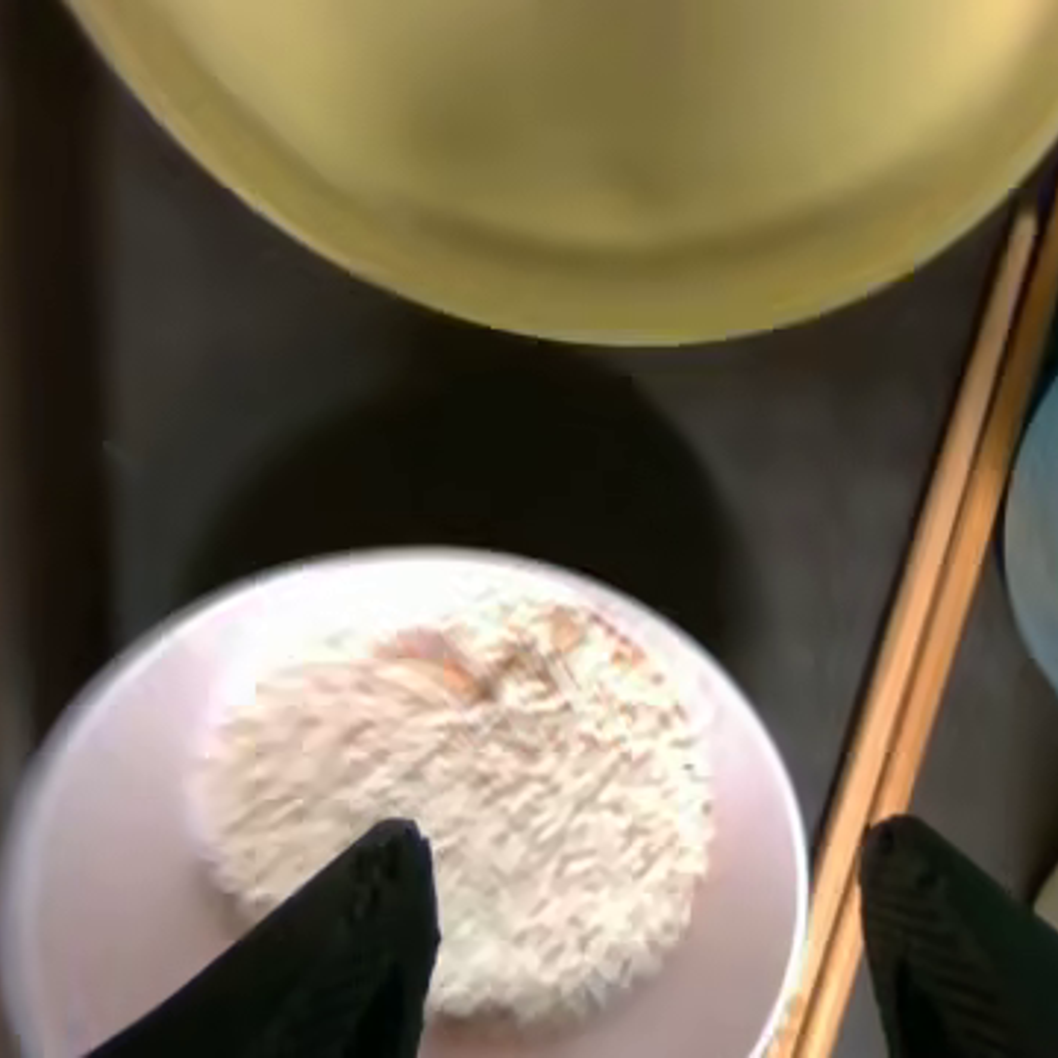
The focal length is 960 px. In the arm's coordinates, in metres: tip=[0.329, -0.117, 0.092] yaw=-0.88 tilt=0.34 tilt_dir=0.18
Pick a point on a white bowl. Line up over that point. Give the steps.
White bowl: at (113, 915)
Where the gripper would land: (557, 639)
Gap right in the picture ≈ -0.076 m
Gap up in the picture ≈ -0.042 m
Picture right, in the arm's axes = (cos(yaw), sin(yaw)) = (cos(-0.88), sin(-0.88)) = (0.637, -0.771)
Picture up, in the arm's axes = (-sin(yaw), cos(yaw)) = (0.771, 0.637)
Move = gap right × picture right + gap up × picture up = -0.076 × (0.637, -0.771) + (-0.042) × (0.771, 0.637) = (-0.081, 0.032) m
New position = tip + move = (0.329, -0.117) + (-0.081, 0.032) = (0.248, -0.085) m
Distance to move = √((-0.081)² + 0.032²) = 0.087 m
Lined up already (within 0.02 m)? 0.087 ≥ 0.02, so no
